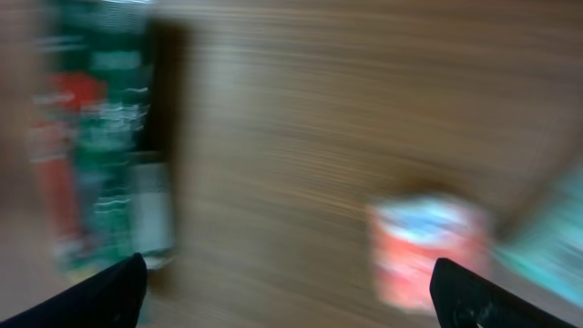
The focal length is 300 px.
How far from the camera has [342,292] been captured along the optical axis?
238 mm

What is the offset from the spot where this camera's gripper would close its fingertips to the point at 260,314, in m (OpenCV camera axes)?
(-0.026, 0.105, 0.178)

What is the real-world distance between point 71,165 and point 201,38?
177 mm

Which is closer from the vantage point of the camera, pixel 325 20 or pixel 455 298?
pixel 455 298

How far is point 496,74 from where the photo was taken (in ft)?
0.564

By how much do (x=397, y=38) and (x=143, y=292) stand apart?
0.189 m

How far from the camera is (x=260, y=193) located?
24.2cm

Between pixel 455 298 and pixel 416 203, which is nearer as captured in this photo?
pixel 455 298

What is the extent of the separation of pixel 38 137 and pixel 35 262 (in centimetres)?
17.3

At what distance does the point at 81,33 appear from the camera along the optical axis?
0.772ft

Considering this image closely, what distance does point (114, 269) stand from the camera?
0.262 feet

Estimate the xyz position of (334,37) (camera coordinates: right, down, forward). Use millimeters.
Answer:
(31, -84, 197)

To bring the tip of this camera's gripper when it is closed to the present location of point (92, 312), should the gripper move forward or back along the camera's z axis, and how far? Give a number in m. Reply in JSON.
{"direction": "back", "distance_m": 0.025}

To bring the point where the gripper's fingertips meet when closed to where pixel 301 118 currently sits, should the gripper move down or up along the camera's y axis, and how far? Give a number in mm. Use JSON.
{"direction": "up", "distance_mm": 67}

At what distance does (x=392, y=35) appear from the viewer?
0.608ft

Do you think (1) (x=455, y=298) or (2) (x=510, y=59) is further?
(2) (x=510, y=59)

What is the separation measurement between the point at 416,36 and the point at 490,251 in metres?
0.149

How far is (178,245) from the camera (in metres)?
0.285

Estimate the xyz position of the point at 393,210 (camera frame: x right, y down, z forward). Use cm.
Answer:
(6.5, 2.9, 18.5)

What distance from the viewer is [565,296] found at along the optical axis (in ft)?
0.613

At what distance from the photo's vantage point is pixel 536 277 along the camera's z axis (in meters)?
0.190

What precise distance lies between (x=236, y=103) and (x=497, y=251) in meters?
0.211

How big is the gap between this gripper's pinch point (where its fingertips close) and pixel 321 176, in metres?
0.132

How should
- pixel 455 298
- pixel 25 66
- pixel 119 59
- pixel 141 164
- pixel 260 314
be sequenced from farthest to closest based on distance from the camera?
pixel 25 66 > pixel 260 314 > pixel 141 164 > pixel 119 59 > pixel 455 298

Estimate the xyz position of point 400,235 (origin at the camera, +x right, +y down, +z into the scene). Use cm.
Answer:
(6.9, 4.5, 18.3)

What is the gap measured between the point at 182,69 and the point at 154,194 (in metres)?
0.109

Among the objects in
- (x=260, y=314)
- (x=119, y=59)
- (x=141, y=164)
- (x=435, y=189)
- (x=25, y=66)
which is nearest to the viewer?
(x=435, y=189)
